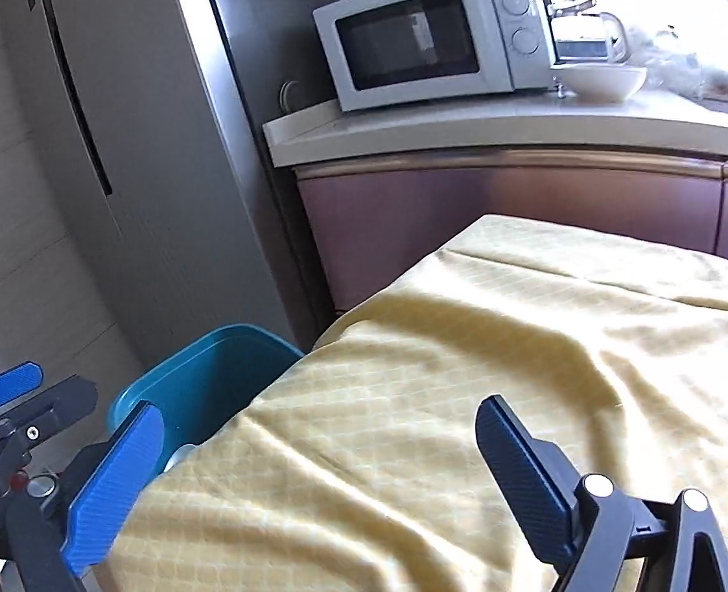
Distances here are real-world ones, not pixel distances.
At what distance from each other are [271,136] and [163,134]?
220mm

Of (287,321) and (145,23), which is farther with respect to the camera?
(287,321)

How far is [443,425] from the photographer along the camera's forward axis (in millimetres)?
205

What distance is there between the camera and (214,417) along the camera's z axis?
45.2 cm

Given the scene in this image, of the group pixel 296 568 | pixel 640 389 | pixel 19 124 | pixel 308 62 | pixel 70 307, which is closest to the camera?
pixel 296 568

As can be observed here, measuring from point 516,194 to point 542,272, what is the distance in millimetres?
279

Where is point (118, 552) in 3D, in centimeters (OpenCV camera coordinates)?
(-13.2, 14.5, 15.6)

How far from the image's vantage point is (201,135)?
61.9 cm

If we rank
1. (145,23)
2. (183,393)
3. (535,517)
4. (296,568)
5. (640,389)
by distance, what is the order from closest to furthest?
(535,517) → (296,568) → (640,389) → (183,393) → (145,23)

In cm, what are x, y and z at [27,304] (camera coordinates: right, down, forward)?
(-114.1, 3.0, 100.2)

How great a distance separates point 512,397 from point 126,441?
0.194 metres

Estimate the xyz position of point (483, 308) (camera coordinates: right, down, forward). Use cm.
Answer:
(8.0, 0.9, 25.9)

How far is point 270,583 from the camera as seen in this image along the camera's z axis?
0.469ft

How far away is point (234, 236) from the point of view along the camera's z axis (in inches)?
28.76

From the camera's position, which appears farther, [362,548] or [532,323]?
[532,323]

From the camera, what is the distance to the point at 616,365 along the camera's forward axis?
19.4 cm

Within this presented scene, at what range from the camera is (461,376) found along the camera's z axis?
233 millimetres

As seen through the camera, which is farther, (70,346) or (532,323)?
(70,346)

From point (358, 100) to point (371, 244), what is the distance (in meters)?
0.323

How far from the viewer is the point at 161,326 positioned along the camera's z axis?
3.683 feet

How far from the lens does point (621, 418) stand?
0.167m

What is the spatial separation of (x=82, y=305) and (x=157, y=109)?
0.945m

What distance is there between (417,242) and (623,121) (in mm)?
391
